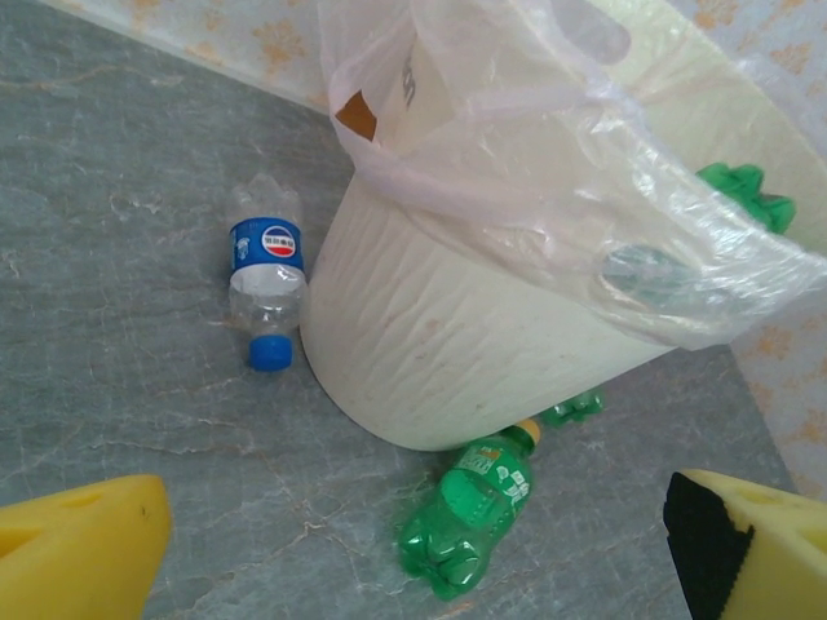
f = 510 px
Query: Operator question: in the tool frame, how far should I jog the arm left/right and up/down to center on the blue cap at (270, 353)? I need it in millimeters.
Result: left 103 millimeters, down 115 millimeters
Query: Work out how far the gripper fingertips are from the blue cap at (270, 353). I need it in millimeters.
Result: 290 millimeters
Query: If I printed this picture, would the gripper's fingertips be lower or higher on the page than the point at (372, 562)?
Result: higher
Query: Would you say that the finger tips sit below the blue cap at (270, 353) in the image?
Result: yes
